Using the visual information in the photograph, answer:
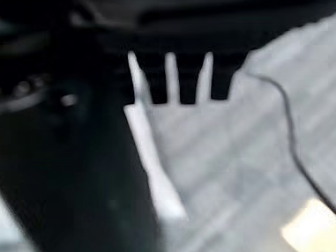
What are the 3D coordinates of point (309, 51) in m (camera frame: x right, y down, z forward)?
(0.429, -0.226, 0.769)

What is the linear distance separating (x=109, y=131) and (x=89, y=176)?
14 millimetres

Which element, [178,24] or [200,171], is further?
[200,171]

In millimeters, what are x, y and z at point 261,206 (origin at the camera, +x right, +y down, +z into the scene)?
(220, 188, 627)

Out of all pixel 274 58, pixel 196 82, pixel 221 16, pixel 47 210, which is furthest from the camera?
pixel 274 58

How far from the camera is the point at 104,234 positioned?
91 millimetres

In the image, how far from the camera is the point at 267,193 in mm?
636

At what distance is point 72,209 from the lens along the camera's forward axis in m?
0.081

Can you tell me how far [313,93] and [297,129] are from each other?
0.124 m

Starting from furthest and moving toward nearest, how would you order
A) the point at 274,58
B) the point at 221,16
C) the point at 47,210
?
the point at 274,58
the point at 47,210
the point at 221,16

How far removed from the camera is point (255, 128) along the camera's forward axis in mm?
691

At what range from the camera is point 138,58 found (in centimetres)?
9.0

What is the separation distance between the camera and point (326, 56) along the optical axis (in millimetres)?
763

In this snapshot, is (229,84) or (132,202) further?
(229,84)

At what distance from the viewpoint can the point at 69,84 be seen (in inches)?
2.68

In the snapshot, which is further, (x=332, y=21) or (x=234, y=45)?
(x=332, y=21)

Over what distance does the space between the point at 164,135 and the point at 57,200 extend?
2.004 ft

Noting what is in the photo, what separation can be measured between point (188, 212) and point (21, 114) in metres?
0.603

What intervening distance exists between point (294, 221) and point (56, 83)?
2.211 feet

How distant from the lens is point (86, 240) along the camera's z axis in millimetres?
89

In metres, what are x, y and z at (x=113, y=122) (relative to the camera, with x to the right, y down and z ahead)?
(-0.016, -0.001, 0.080)

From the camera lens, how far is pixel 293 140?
0.679 metres
